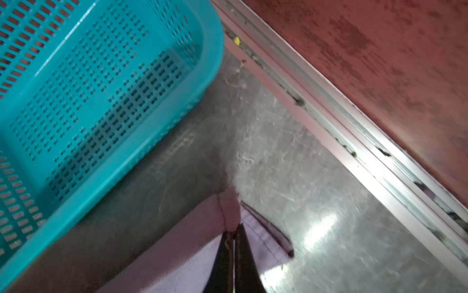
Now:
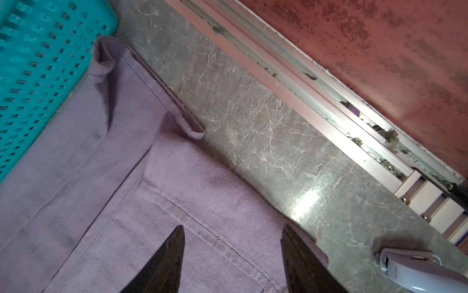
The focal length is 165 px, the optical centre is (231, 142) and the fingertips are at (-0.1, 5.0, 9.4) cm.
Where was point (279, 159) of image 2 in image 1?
[360, 249]
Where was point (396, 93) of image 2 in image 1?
out of view
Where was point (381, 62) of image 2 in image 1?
out of view
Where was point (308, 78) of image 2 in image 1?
[382, 154]
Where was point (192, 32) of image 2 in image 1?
[280, 110]
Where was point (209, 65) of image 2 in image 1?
[294, 144]
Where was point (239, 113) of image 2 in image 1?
[321, 197]
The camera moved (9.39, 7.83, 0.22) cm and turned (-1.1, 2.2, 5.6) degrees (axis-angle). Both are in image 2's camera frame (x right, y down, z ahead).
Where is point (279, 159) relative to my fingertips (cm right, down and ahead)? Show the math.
Same point in image 1: (360, 249)
Lens distortion: small
Without the rotation = (360, 249) rotated by (1.1, -2.2, -5.6) degrees = (358, 229)
Parallax in x = 358 − 279 = 79 px
Pixels from centre = 358 − 231 = 127 px
Depth = (focal length × move right − pixels from centre × move ahead) / parallax = (165 × 9.39 − 127 × 0.22) / 79 = (1549.35 − 27.94) / 79 = 1521.41 / 79 = 19.3 cm
Right of the camera ≈ 5.6 cm
Down from the camera ≈ 1.8 cm
From the fingertips = (right, down, depth) − fingertips = (5.6, 1.8, 19.3) − (-0.1, 5.0, 9.4) = (5.7, -3.2, 9.9) cm
Would the fingertips close on that exact spot? no
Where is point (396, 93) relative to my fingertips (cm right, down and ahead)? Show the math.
Same point in image 1: out of view, so can't triangulate
Estimated depth ≈ 18.1 cm
Right of the camera ≈ 18.2 cm
Down from the camera ≈ -5.1 cm
From the fingertips = (right, down, depth) − fingertips = (18.2, -5.1, 18.1) − (-0.1, 5.0, 9.4) = (18.3, -10.1, 8.7) cm
Would the fingertips close on that exact spot? no
